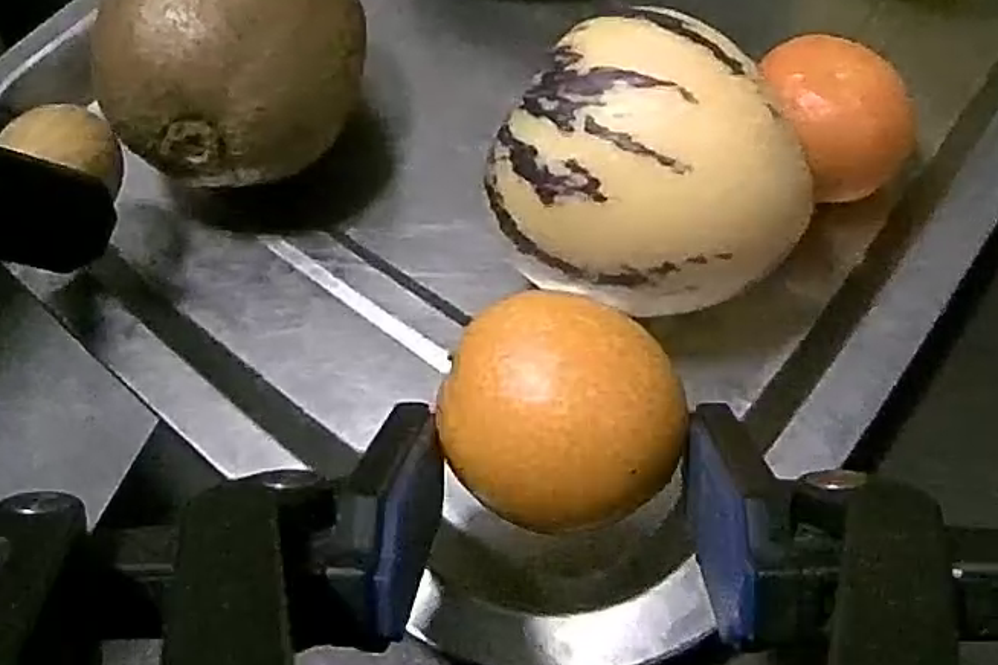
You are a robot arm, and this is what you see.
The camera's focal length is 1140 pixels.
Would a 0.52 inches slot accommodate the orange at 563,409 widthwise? No.
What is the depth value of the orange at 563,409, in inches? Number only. 5.4
